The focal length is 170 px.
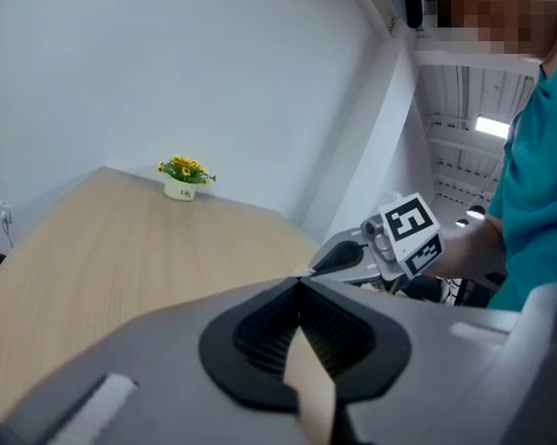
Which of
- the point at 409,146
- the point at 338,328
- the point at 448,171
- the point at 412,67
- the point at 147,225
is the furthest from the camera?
the point at 448,171

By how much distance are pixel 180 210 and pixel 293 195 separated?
770mm

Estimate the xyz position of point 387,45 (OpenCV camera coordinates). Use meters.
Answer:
(0.917, -1.468, 0.835)

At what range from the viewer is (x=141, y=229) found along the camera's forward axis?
387mm

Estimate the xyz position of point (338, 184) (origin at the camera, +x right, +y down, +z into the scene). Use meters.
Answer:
(0.425, -0.268, 1.166)

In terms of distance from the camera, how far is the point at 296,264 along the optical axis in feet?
1.941

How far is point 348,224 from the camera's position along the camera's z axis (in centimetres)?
131.0

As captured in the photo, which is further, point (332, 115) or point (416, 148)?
point (416, 148)

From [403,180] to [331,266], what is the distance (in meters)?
2.860

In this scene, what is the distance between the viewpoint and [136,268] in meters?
0.283

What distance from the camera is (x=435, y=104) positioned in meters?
1.576

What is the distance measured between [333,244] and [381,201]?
1644 mm

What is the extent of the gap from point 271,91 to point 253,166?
43.1cm

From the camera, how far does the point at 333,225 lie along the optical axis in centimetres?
120.7

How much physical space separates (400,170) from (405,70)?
1.461 meters

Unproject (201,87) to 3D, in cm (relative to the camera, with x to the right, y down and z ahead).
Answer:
(-35.7, -58.6, 60.2)

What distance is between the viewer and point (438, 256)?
0.582 ft

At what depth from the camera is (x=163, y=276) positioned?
30.6 centimetres

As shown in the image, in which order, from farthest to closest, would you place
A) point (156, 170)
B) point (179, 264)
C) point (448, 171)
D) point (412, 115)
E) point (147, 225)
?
point (448, 171) → point (412, 115) → point (156, 170) → point (147, 225) → point (179, 264)

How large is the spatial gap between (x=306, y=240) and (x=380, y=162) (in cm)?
95.1

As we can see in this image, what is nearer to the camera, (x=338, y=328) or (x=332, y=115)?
(x=338, y=328)

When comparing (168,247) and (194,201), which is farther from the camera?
(194,201)

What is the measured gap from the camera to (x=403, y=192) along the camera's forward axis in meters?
2.483
